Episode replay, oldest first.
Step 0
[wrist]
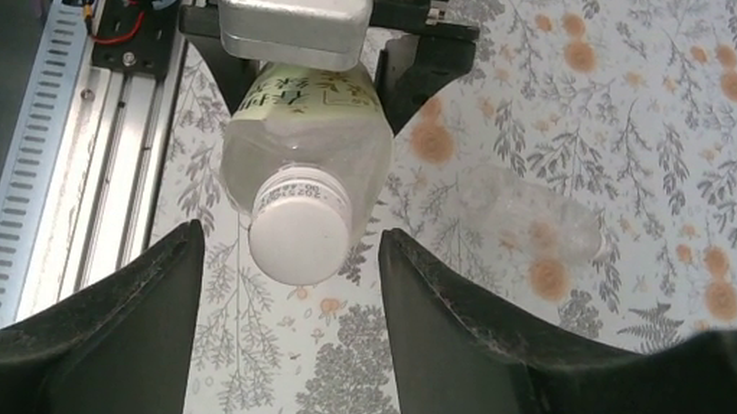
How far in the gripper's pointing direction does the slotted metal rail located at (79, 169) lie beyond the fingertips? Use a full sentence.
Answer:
The along-axis distance from the fingertips to the slotted metal rail located at (79, 169) works out to 24 cm.
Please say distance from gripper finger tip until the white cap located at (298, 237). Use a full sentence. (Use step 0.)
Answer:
The white cap located at (298, 237) is located 1 cm from the end effector's fingertips.
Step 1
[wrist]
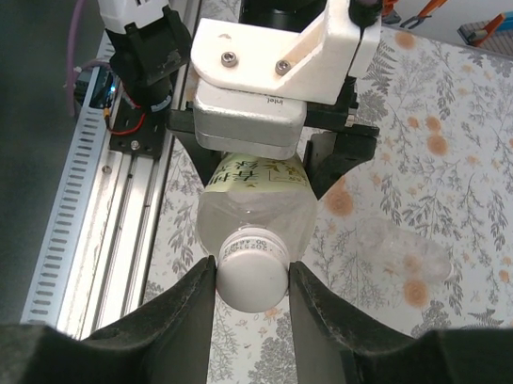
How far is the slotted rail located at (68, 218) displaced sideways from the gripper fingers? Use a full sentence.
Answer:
The sideways correction needed to align the end effector with the slotted rail located at (68, 218) is 24 cm left.
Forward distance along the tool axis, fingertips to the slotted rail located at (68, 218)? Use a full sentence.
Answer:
Counting only the direction the gripper points, the slotted rail located at (68, 218) is ahead of the jaw tips by 23 cm.
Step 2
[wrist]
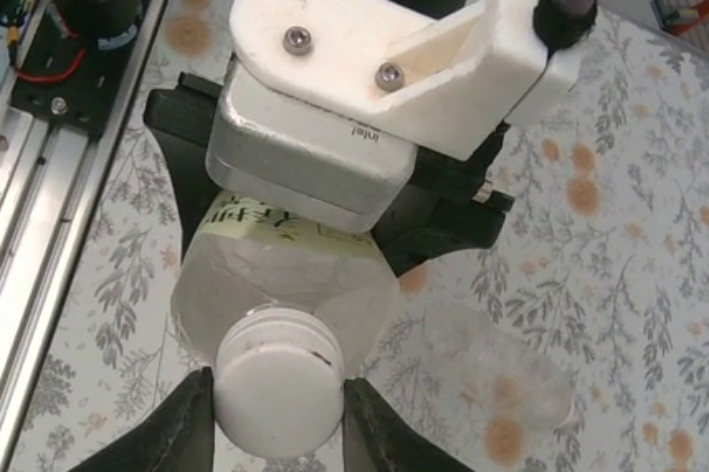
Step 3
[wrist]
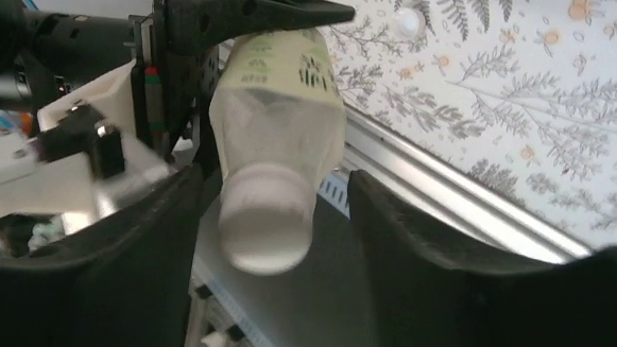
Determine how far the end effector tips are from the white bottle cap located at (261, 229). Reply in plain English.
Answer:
Distance from the fingertips to the white bottle cap located at (261, 229): 3 cm.
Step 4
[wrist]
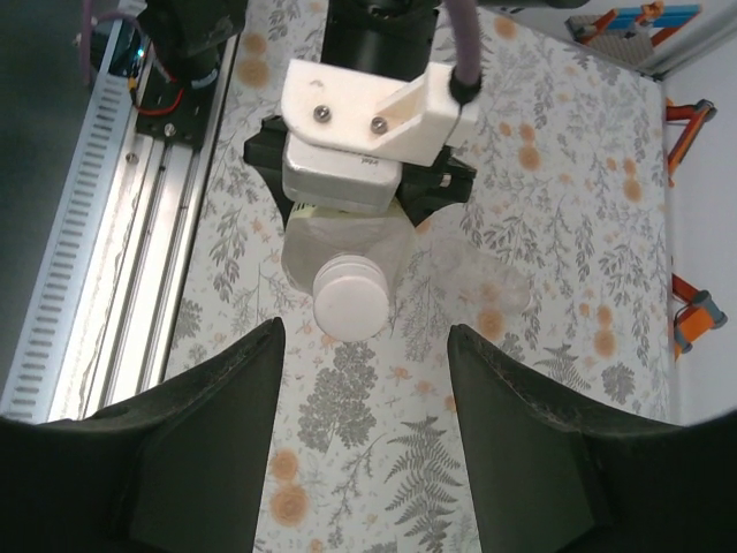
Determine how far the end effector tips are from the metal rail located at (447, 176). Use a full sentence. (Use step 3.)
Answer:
From the end effector fingertips to the metal rail located at (447, 176) it is 31 cm.
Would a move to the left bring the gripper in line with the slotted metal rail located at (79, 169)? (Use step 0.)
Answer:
yes
